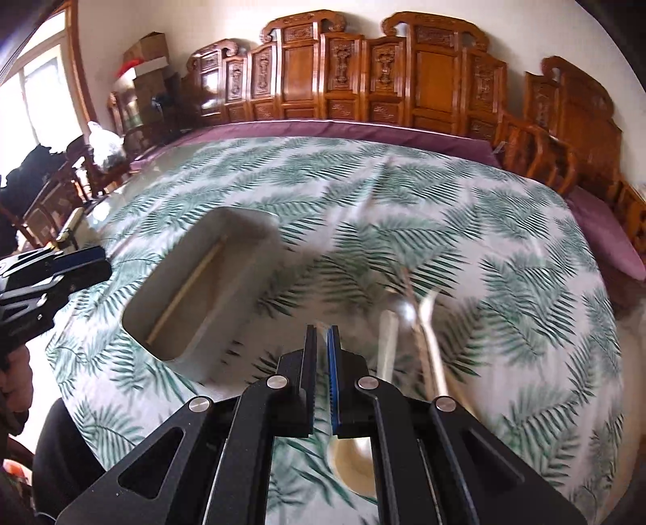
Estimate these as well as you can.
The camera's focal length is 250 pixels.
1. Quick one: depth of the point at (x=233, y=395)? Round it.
~0.20 metres
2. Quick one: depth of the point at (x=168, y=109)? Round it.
~1.23 metres
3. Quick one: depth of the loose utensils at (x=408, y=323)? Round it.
~0.24 metres
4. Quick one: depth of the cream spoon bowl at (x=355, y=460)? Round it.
~0.15 metres
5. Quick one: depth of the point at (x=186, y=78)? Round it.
~1.23 metres
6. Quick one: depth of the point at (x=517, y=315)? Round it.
~0.23 metres
